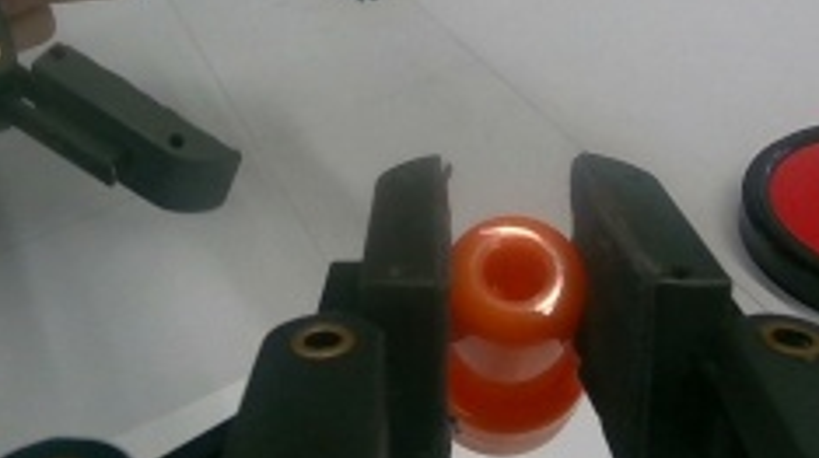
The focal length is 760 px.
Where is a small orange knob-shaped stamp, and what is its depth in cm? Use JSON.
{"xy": [519, 284], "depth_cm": 9.3}
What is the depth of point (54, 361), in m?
0.212
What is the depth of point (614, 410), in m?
0.081
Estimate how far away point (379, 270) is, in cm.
7.7
